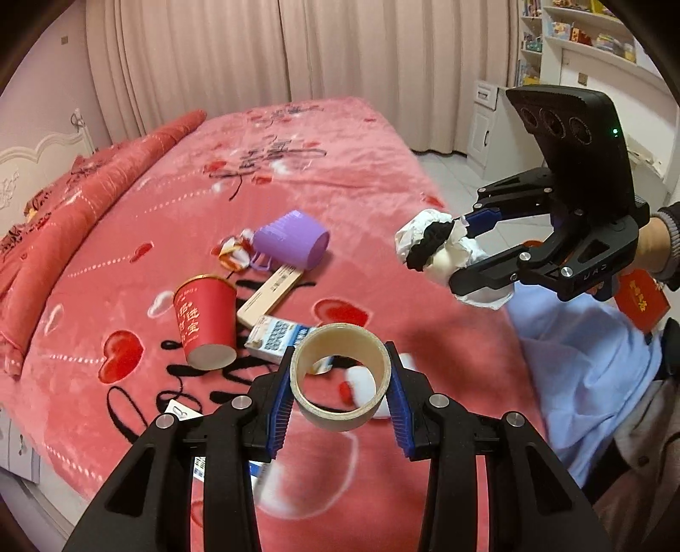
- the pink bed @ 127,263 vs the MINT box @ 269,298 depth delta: 9.8 centimeters
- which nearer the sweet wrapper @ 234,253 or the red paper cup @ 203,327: the red paper cup
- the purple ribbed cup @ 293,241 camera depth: 27.9 centimeters
